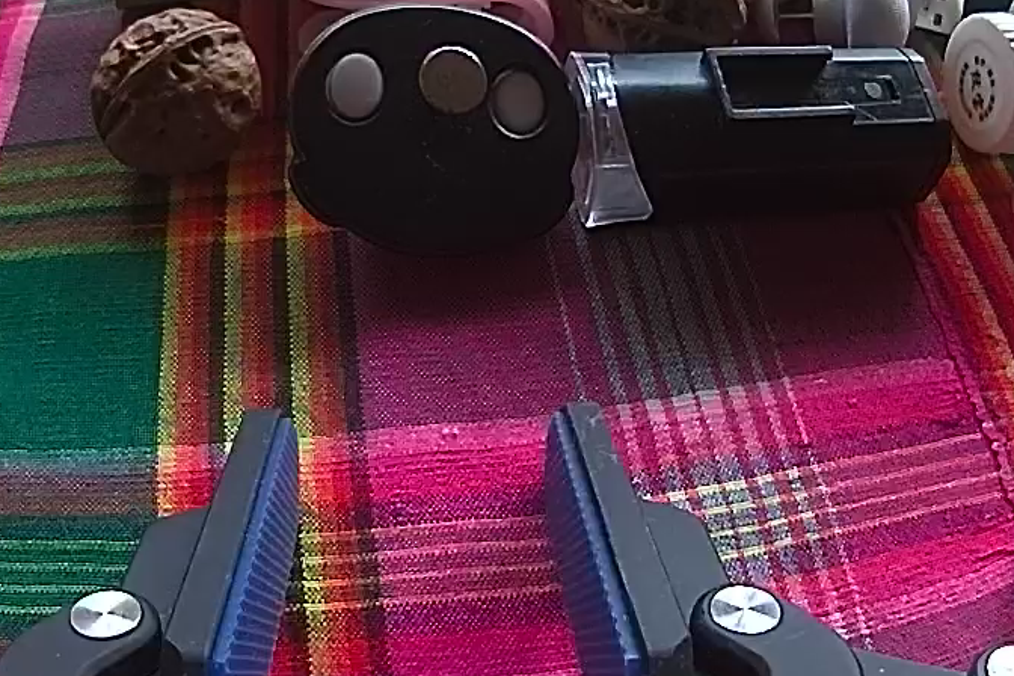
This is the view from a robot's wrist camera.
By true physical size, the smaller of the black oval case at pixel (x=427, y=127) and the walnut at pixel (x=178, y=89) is the walnut.
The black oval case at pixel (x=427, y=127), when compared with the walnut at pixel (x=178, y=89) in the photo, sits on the right.
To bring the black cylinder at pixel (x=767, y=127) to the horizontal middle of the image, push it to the left.
